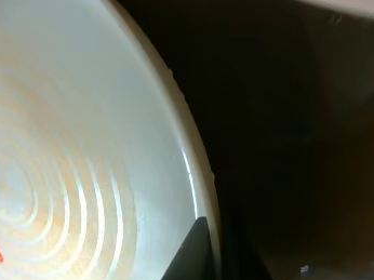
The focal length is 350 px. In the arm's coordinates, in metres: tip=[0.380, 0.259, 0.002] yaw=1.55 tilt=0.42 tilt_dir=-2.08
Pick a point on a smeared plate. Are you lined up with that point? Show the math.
Smeared plate: pixel (37, 162)
Spot straight below the gripper: (227, 219)
Gap right in the image ~ -0.074 m
Gap up in the image ~ 0.005 m
Image right, in the arm's axes = (cos(yaw), sin(yaw)) = (cos(1.55), sin(1.55)) = (0.021, 1.000)
Image up, in the arm's axes = (-sin(yaw), cos(yaw)) = (-1.000, 0.021)
Move = gap right * image right + gap up * image up = -0.074 * (0.021, 1.000) + 0.005 * (-1.000, 0.021) = (-0.007, -0.074) m
Target = tip + move = (0.380, 0.259) + (-0.007, -0.074) = (0.373, 0.185) m
Distance to move = sqrt((-0.007)**2 + (-0.074)**2) = 0.074 m
Lined up (within 0.02 m)? 0.074 >= 0.02, so no
